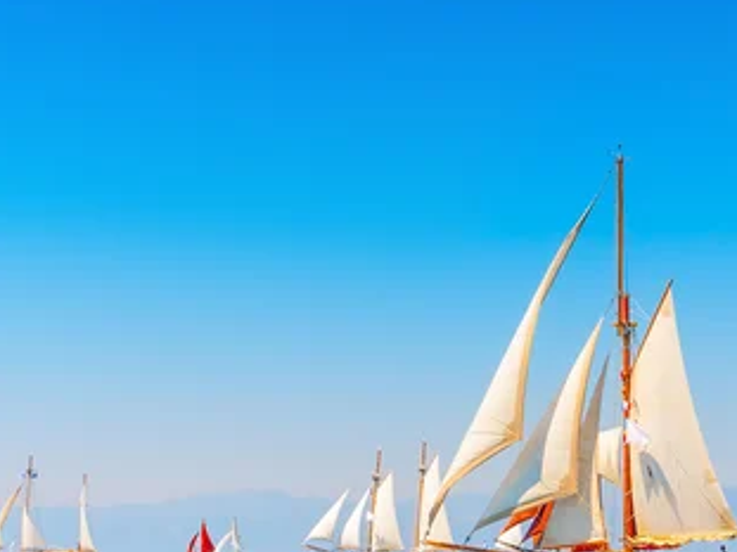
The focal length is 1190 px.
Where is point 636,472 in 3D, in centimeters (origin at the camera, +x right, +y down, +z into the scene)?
(1471, 1086, 6398)

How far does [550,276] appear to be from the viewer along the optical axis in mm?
59961

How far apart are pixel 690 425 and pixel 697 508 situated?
4.63 m

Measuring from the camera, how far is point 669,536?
6312cm

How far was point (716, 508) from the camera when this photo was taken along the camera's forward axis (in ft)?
205

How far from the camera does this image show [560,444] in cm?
6136

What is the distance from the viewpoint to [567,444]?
61.5 metres

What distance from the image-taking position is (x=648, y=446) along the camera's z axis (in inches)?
2485

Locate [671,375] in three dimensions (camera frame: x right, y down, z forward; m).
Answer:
(16.38, 5.41, 62.87)

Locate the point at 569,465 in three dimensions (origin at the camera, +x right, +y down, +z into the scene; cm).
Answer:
(1057, 1000, 6145)

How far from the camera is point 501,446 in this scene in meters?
59.3

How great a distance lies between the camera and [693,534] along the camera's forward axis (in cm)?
6287

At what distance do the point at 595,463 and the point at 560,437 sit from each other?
13.4ft

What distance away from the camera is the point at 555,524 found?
6360cm
